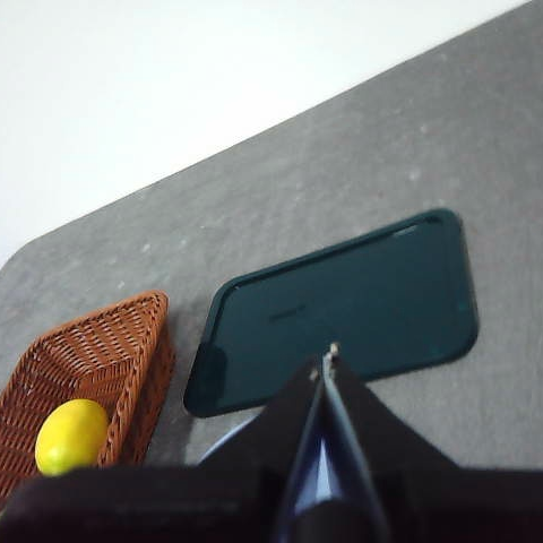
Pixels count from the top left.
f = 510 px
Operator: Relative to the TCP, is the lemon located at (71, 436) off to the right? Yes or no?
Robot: No
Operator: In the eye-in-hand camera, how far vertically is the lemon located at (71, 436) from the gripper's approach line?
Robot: Down 20.7 centimetres
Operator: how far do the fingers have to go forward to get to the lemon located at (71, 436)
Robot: 23.9 centimetres
